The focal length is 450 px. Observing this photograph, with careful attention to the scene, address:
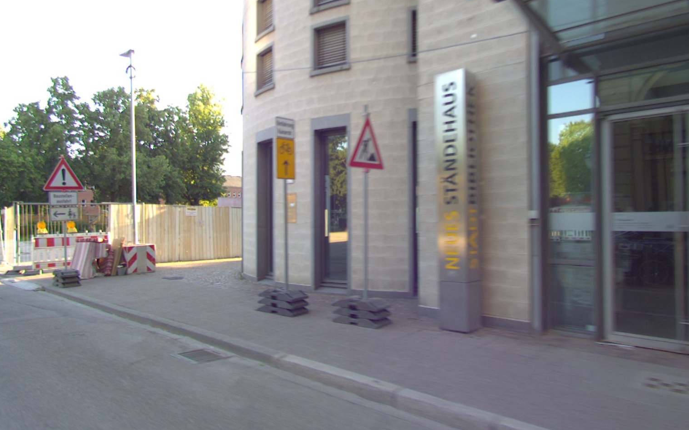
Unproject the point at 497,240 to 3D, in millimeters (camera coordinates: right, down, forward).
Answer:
(1984, 321, 5994)

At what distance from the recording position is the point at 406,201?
8105 millimetres

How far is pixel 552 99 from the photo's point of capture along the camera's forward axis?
18.7 ft

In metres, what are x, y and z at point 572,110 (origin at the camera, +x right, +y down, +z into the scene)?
(2.81, -1.25, 5.68)

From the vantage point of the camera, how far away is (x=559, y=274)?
5.76 meters

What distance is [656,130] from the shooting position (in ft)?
30.7

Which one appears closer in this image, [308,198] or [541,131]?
[541,131]

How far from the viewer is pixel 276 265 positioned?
34.8 feet

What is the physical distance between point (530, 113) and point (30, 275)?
13.2 meters

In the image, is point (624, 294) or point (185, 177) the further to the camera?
point (185, 177)

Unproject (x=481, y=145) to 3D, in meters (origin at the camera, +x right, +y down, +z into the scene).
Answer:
(1.83, -0.90, 6.12)

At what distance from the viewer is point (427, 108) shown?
6675mm

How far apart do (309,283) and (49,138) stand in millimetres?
42418

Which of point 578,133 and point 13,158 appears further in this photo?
point 13,158

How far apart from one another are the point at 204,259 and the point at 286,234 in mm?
8911

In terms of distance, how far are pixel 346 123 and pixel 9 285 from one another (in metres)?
9.40

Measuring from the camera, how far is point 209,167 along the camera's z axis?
236 feet

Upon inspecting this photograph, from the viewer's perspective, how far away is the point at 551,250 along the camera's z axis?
5802mm

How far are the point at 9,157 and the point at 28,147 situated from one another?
692 cm

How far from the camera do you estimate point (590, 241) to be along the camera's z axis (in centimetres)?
676

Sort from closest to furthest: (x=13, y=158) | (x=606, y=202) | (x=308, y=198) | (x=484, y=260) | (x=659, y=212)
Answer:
(x=659, y=212)
(x=606, y=202)
(x=484, y=260)
(x=308, y=198)
(x=13, y=158)

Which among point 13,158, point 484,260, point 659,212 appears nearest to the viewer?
point 659,212

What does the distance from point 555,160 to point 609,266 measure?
54.4 inches
